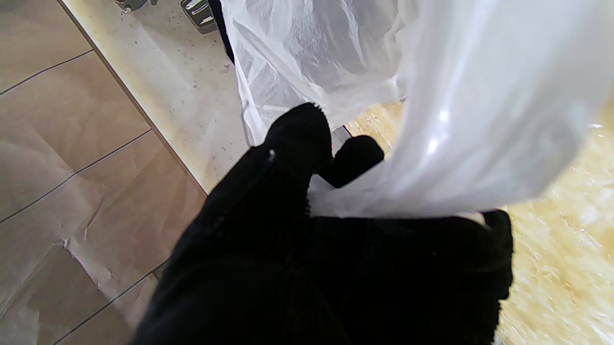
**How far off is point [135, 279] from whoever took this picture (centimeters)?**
46.5 centimeters

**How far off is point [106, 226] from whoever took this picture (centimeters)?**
47.1 centimeters

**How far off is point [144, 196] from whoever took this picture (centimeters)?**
49.5 centimeters

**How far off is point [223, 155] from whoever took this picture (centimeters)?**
54.2 centimeters

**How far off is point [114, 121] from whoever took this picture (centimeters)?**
51.6 centimeters

